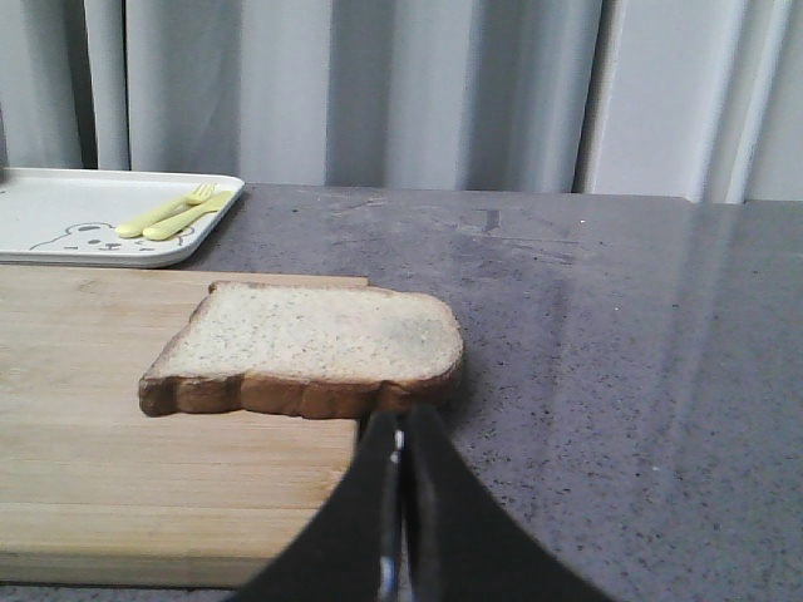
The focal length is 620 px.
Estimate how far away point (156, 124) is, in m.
0.709
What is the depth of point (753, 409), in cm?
31.6
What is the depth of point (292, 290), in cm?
34.7
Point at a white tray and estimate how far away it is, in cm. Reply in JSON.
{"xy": [59, 213], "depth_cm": 56.4}
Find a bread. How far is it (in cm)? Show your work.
Location: (308, 351)
Opposite edges: (165, 348), (462, 353)
Span in the image = √((462 − 165)² + (353 − 348)²) = 297 px
Physical span ≈ 13.6 cm
Distance from the camera = focal length × physical span ÷ span in the image = 620 × 13.6 ÷ 297 = 28.4 cm
